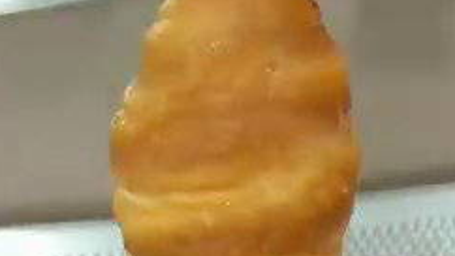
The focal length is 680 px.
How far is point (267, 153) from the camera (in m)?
0.115
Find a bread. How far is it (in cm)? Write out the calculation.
Position in the image: (235, 153)
Edge pixels: (121, 225), (345, 225)
Size in pixels = 345 - 121 = 224 px
True size ≈ 4.1 cm
Depth = focal length · true size / size in pixels = 680 · 4.1 / 224 = 12.4 cm
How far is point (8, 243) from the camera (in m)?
0.372
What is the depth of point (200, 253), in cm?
11.5
